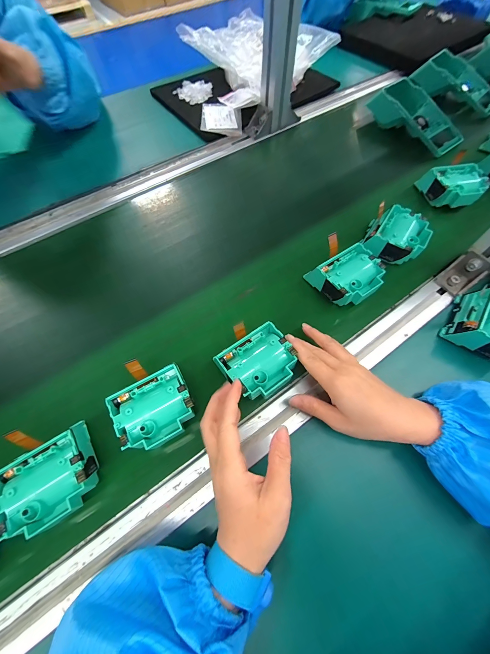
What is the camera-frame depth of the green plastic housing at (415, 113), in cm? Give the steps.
Edges: (385, 88), (442, 155)
True size across the line of sight: about 17.2 cm
Size in the image = sqrt((442 - 385)^2 + (155 - 88)^2) = 88 px
Focal length: about 270 px
Distance from the camera = focal length * true size / size in the image = 270 * 17.2 / 88 = 52.8 cm
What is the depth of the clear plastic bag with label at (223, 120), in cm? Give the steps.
Edges: (201, 120), (241, 120)
True size across the line of sight: about 8.0 cm
Size in the image = 241 - 201 = 40 px
Distance from the camera = focal length * true size / size in the image = 270 * 8.0 / 40 = 54.0 cm
